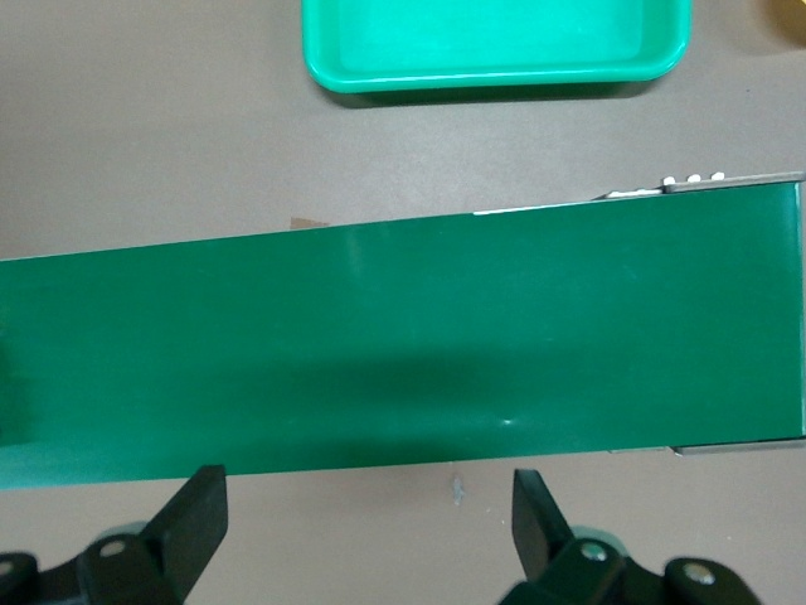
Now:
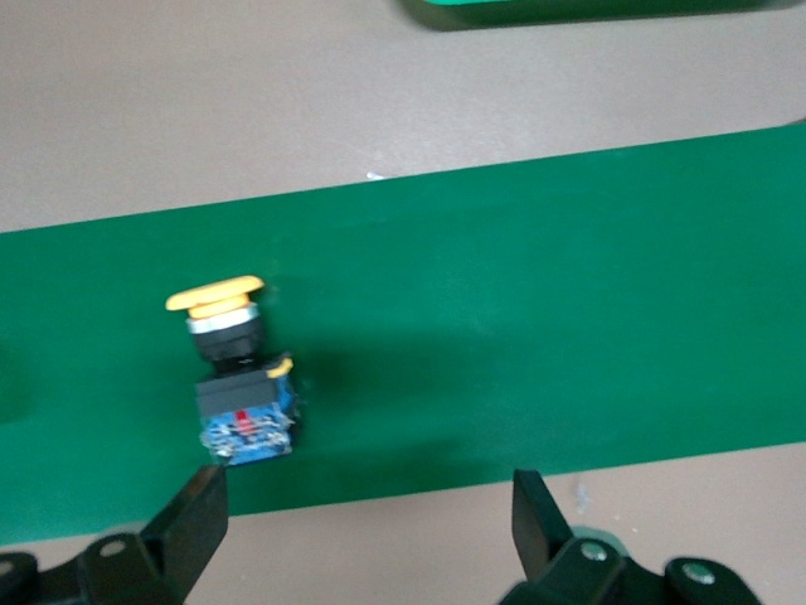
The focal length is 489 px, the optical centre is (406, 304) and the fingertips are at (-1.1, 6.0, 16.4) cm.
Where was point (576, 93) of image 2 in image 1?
[457, 160]
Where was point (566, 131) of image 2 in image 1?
[448, 190]
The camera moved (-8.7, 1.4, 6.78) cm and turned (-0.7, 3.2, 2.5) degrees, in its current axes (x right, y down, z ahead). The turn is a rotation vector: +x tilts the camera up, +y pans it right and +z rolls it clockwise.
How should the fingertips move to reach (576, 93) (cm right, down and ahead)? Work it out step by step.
In image 1: (457, 160)
Lens distortion: small
With the camera's turn undone = (457, 160) rotated by (0.7, -3.2, -2.5) degrees = (423, 153)
Parallax in x = 423 - 576 = -153 px
Pixels from centre = 423 - 406 = 17 px
Depth = (focal length * move right - pixels from centre * move ahead) / parallax = (489 * (-8.7) - 17 * 6.78) / (-153) = (-4254.3 - 115.26) / (-153) = -4369.56 / (-153) = 28.6 cm
Right of the camera = (x - centre x) * depth / focal length = (576 - 406) * 28.6 / 489 = 9.9 cm
Down from the camera = (y - centre y) * depth / focal length = (93 - 304) * 28.6 / 489 = -12.3 cm
Offset = (right, down, depth) - fingertips = (9.9, -12.3, 28.6) - (-1.1, 6.0, 16.4) = (11.0, -18.3, 12.2) cm
Between the fingers? no
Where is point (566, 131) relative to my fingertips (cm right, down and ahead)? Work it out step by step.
In image 1: (448, 190)
Lens distortion: small
With the camera's turn undone = (448, 190) rotated by (0.7, -3.2, -2.5) degrees = (416, 183)
Parallax in x = 416 - 566 = -150 px
Pixels from centre = 416 - 406 = 10 px
Depth = (focal length * move right - pixels from centre * move ahead) / parallax = (489 * (-8.7) - 10 * 6.78) / (-150) = (-4254.3 - 67.8) / (-150) = -4322.1 / (-150) = 28.8 cm
Right of the camera = (x - centre x) * depth / focal length = (566 - 406) * 28.8 / 489 = 9.4 cm
Down from the camera = (y - centre y) * depth / focal length = (131 - 304) * 28.8 / 489 = -10.2 cm
Offset = (right, down, depth) - fingertips = (9.4, -10.2, 28.8) - (-1.1, 6.0, 16.4) = (10.5, -16.2, 12.4) cm
Between the fingers? no
